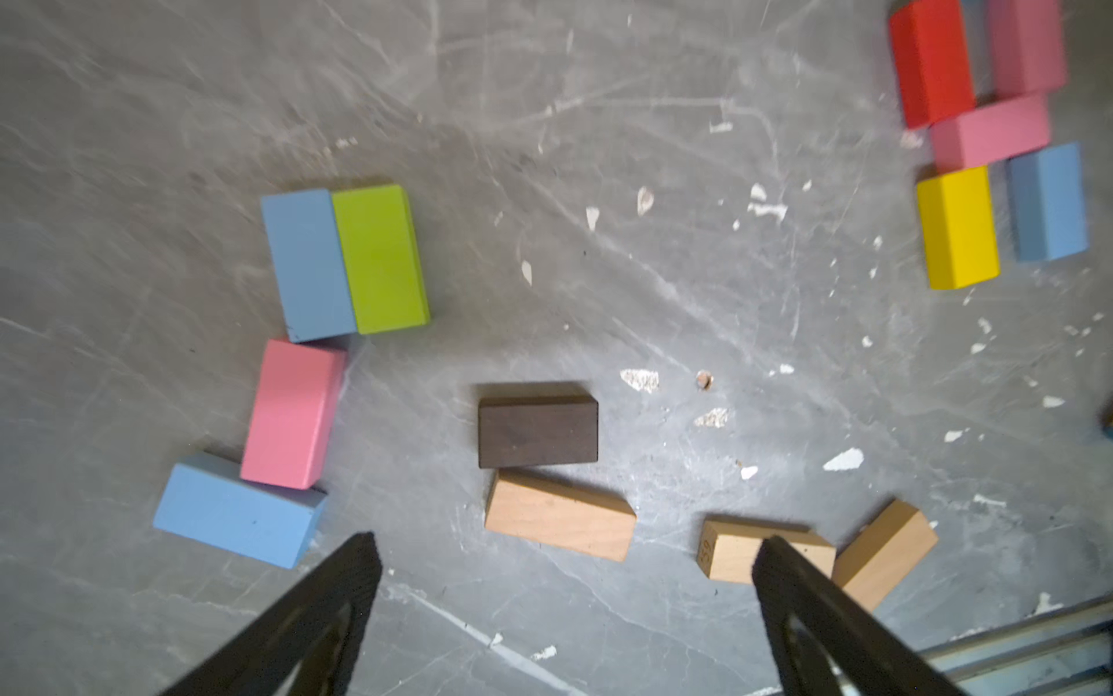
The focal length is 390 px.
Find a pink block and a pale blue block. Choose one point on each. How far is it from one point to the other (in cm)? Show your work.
Pink block: pixel (303, 373), depth ≈ 17.3 cm
Pale blue block: pixel (257, 520), depth ≈ 17.5 cm
Offset in the image plane ≈ 6.6 cm
Depth offset = 17.5 - 17.3 = 0.2 cm
Straight-line distance = √(offset in the image plane² + depth offset²) = √(6.6² + 0.2²) = 6.6 cm
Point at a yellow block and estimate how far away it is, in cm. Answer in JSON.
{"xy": [956, 206], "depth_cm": 22.0}
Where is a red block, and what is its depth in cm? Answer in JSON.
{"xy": [925, 25], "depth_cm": 21.1}
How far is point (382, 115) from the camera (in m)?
0.186
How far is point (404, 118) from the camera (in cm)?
18.8
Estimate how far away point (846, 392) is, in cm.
23.3
